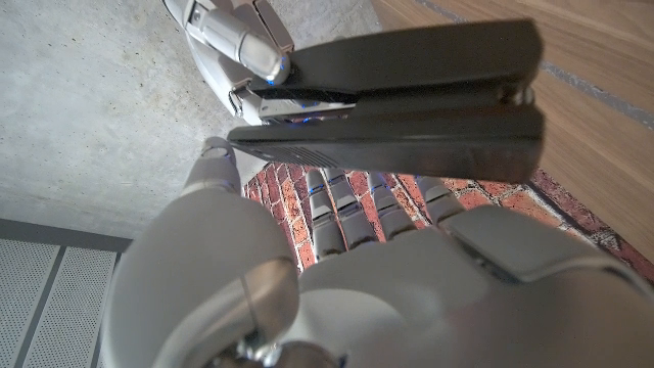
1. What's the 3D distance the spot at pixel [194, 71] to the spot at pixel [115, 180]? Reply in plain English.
About 58.0 cm, straight-line.
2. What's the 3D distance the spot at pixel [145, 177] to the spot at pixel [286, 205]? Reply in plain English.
About 63.0 cm, straight-line.
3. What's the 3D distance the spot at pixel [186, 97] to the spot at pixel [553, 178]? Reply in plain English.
About 102.9 cm, straight-line.
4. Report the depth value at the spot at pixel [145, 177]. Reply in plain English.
I'd estimate 97.4 cm.
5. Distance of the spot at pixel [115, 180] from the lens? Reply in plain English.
94.6 cm.
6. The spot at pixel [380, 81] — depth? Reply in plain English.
Approximately 8.6 cm.
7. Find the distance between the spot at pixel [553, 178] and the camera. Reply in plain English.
Approximately 44.7 cm.
